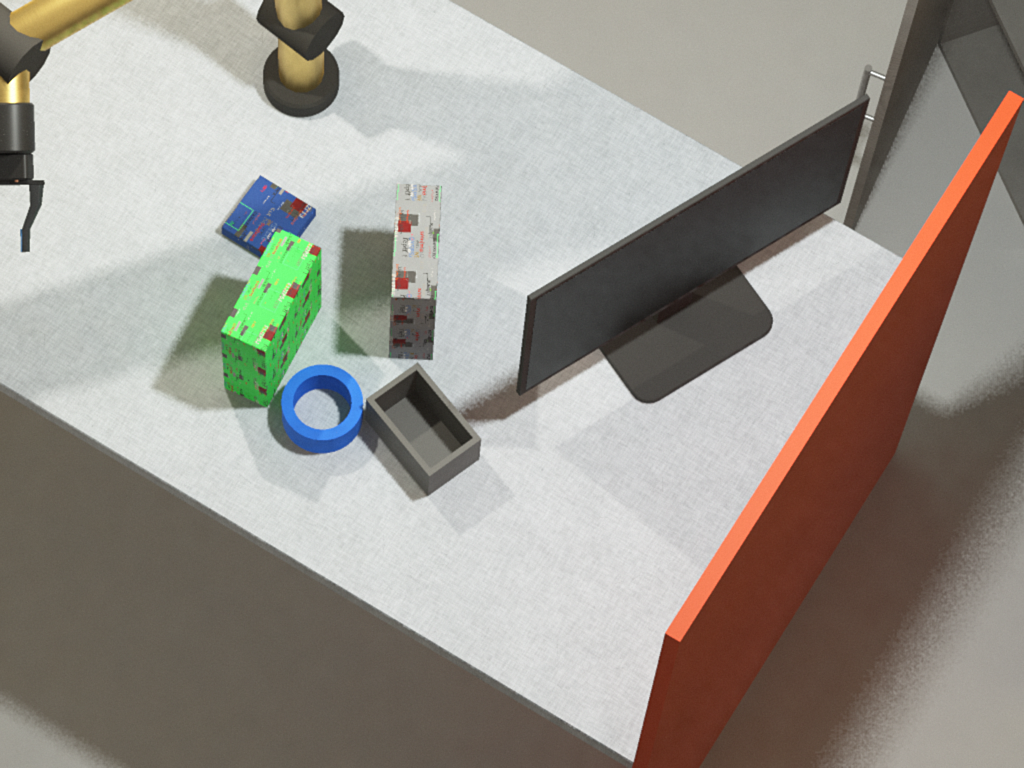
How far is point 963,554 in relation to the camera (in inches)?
233.43

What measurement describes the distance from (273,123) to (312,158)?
7.4 cm

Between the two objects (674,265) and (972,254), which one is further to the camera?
(972,254)

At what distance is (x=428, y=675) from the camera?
5.825 metres

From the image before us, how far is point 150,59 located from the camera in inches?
215.06

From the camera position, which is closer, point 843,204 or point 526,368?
point 526,368

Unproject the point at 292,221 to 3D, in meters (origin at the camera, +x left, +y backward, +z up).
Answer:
(0.290, -5.356, 0.215)

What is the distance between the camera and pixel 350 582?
204.57 inches

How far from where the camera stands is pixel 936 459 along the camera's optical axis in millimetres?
5983

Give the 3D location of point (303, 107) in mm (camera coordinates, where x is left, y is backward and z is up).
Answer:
(279, -5410, 369)

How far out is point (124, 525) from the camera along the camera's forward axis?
589.1cm

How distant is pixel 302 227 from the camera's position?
5.355 m

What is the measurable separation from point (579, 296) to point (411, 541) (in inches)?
16.77

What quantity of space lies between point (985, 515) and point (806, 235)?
0.738 m

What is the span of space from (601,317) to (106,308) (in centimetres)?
67.1

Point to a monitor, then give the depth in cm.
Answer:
[688,271], 519.9 cm

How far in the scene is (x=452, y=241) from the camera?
5381mm
